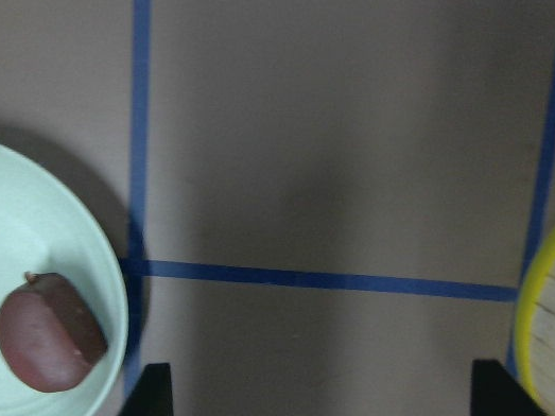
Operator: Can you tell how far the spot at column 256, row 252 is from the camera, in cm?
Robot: around 29.9 cm
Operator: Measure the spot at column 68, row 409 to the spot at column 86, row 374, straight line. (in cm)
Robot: around 4.9 cm
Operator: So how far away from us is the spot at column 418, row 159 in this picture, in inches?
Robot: around 11.4 in
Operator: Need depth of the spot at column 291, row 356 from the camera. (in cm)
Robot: around 31.2 cm
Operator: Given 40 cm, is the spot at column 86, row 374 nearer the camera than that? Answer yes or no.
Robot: yes
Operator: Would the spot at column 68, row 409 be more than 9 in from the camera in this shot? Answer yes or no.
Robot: yes
